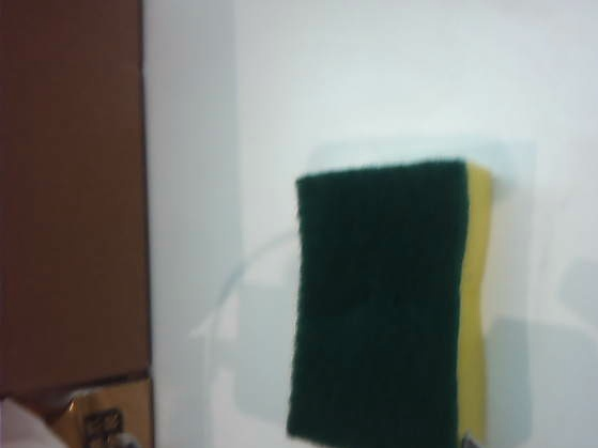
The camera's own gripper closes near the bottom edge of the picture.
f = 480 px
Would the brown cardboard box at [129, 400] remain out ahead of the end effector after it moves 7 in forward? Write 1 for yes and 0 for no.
0
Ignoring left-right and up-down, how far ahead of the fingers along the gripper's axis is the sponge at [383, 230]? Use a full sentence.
The remaining forward travel before the fingers are even with the sponge at [383, 230] is 3.7 in.
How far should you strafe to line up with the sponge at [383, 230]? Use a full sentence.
The TCP must translate sideways to align with the sponge at [383, 230], by 0.8 in right.
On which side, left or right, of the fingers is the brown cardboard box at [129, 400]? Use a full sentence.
To center on the brown cardboard box at [129, 400], the arm must translate left.
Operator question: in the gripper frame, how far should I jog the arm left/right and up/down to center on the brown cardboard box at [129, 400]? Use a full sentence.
It's 4.6 in left and 5.2 in down in the gripper's frame.
